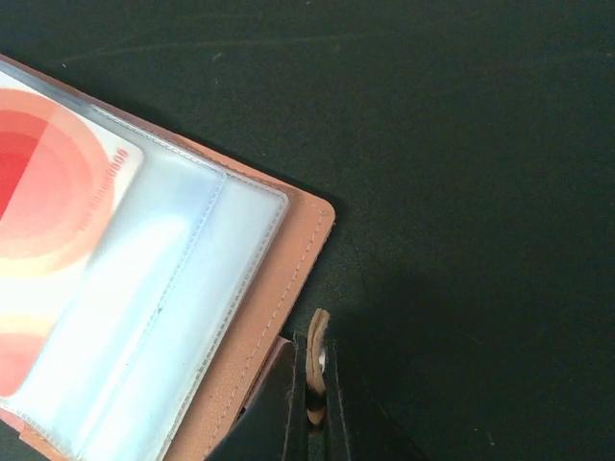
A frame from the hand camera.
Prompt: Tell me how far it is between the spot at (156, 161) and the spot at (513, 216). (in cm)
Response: 10.3 centimetres

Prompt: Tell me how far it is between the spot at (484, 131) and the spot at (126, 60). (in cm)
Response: 12.2 centimetres

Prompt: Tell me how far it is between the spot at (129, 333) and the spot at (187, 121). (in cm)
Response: 6.9 centimetres

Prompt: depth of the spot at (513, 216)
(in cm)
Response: 10.4 centimetres

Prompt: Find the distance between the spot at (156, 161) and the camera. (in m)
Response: 0.110 metres

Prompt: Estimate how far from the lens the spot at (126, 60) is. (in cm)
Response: 13.2 centimetres

